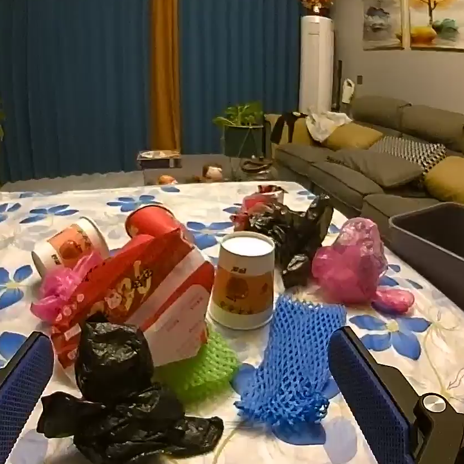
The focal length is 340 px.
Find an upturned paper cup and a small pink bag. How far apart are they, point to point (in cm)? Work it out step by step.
Upturned paper cup: at (242, 284), depth ≈ 32.0 cm
Small pink bag: at (61, 293), depth ≈ 31.0 cm
Difference across the image ≈ 17.5 cm
Depth difference = 32.0 - 31.0 = 1.0 cm
Distance = sqrt(difference across the image^2 + depth difference^2) = sqrt(17.5^2 + 1.0^2) = 17.5 cm
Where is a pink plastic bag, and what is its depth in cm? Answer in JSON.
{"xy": [351, 265], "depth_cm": 35.1}
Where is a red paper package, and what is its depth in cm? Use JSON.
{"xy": [139, 298], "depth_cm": 26.5}
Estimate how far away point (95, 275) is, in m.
0.299
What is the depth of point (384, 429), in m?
0.065
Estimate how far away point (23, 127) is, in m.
2.964
